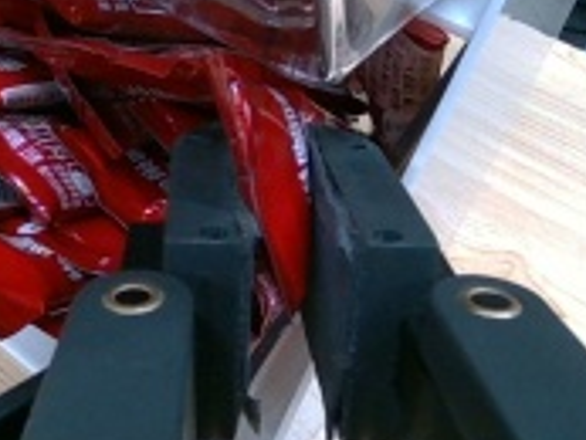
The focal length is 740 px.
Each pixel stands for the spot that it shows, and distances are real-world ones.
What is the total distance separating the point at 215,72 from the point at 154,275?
2.5 centimetres

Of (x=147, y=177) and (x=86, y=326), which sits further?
(x=147, y=177)

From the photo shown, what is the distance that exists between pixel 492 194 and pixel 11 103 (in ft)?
0.680

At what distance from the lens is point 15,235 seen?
0.374 feet

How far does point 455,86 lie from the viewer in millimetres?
115

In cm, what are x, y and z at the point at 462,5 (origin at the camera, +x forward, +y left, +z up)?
(11.1, -2.5, 3.2)

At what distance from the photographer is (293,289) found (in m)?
0.093

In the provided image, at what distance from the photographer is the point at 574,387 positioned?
0.064 m

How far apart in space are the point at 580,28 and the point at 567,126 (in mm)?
1551

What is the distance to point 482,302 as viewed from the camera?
77 millimetres

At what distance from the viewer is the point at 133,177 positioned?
0.118 metres

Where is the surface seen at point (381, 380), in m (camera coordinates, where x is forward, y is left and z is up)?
(0.082, -0.009, -0.017)

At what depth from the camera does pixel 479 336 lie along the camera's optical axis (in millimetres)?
70

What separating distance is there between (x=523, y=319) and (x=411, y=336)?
0.011 metres

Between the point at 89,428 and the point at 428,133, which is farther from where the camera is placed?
the point at 428,133

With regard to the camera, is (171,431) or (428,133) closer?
(171,431)

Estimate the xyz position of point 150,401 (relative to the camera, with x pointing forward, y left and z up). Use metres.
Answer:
(0.059, 0.012, -0.014)

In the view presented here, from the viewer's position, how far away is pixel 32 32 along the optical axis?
11.4cm

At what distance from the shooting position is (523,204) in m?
0.284

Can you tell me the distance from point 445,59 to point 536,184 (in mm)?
192
